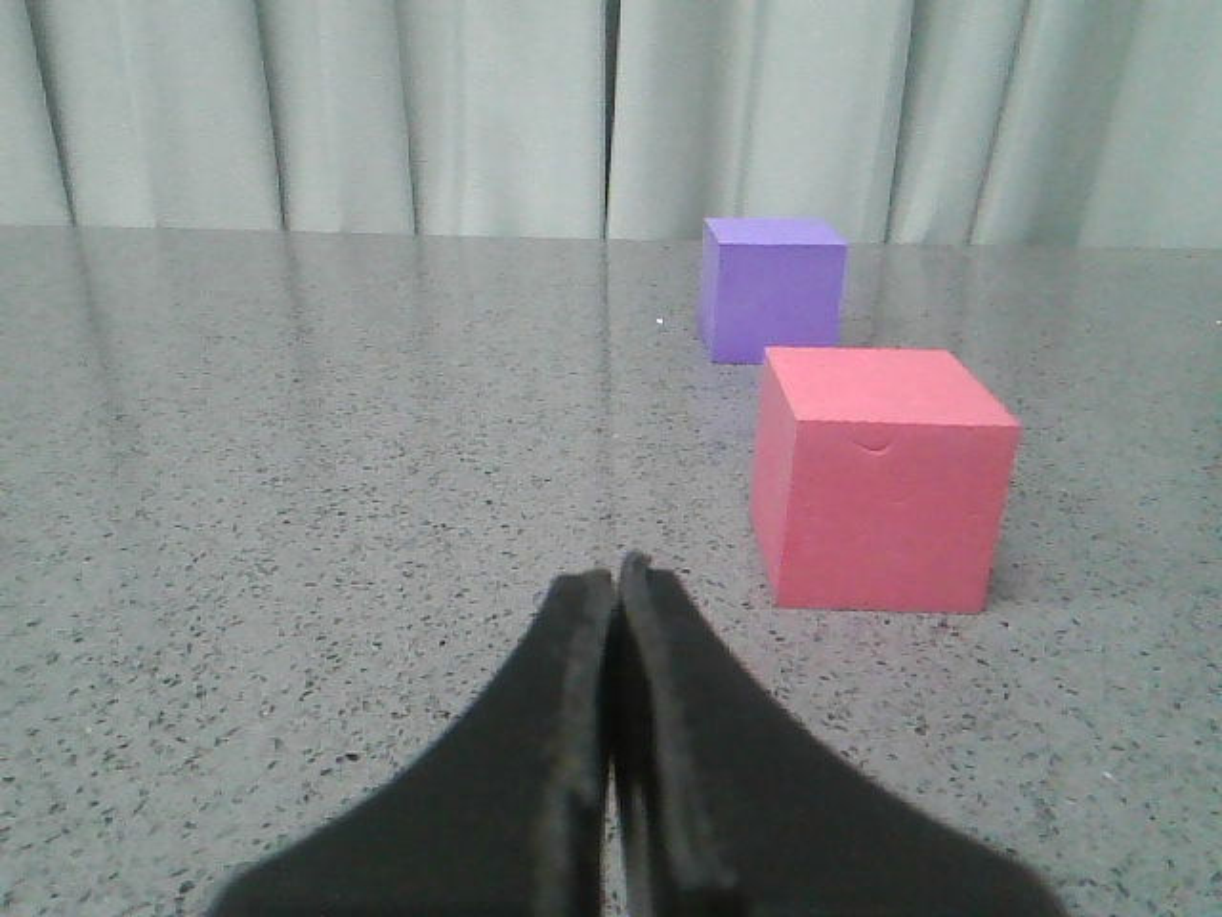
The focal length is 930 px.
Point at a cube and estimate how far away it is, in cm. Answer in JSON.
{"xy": [884, 447], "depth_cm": 25.0}
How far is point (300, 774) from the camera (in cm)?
20.9
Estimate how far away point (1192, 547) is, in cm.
30.7
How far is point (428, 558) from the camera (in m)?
0.292
